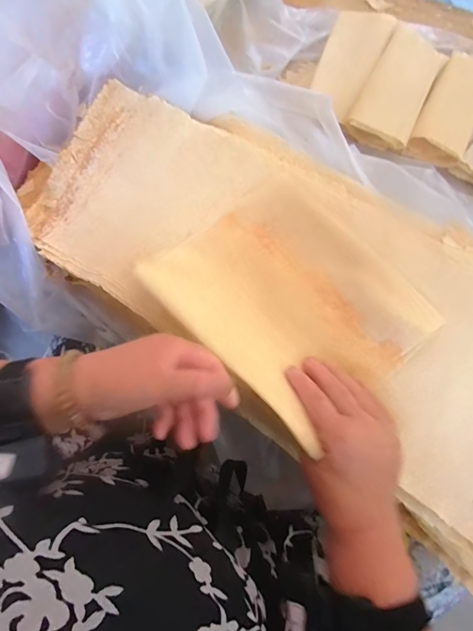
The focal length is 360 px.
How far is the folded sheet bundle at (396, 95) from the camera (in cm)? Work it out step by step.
Edge pixels: (426, 40), (368, 144)
True size ≈ 22.1 cm
Apparent size = √((426 − 368)² + (144 − 40)²) = 119 px
Distance from the camera = focal length × true size / apparent size = 360 × 22.1 / 119 = 66.9 cm
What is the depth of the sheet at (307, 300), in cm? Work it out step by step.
Edge pixels: (137, 268), (319, 454)
True size ≈ 28.4 cm
Apparent size = √((319 − 137)² + (454 − 268)²) = 260 px
Distance from the camera = focal length × true size / apparent size = 360 × 28.4 / 260 = 39.3 cm
